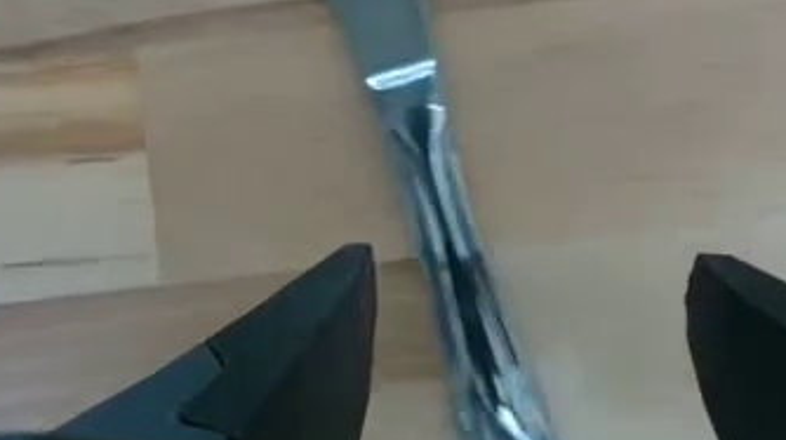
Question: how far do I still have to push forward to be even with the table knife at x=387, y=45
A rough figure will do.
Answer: 4 cm

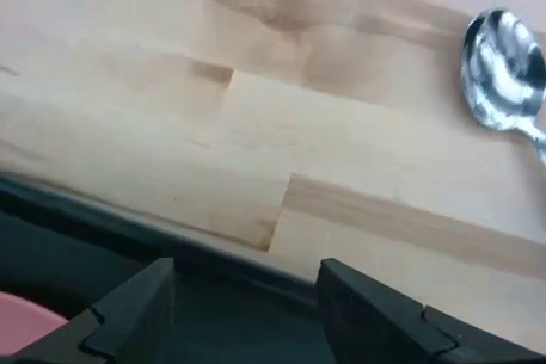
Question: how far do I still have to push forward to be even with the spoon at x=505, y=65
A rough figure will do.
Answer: 10 cm

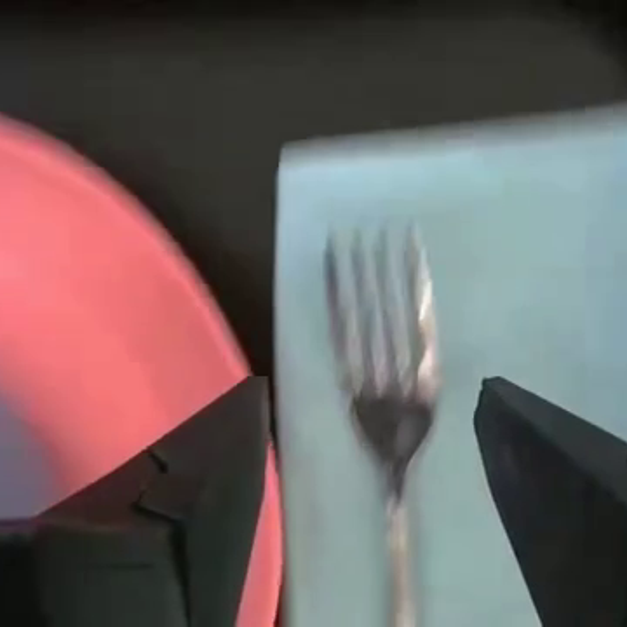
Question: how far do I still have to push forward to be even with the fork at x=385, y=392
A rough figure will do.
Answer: 5 cm

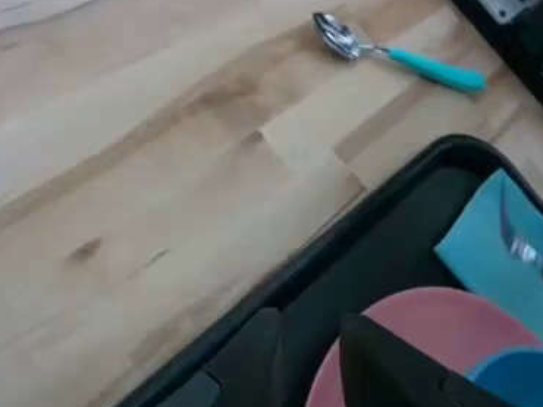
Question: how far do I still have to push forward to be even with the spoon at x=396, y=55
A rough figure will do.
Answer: 37 cm

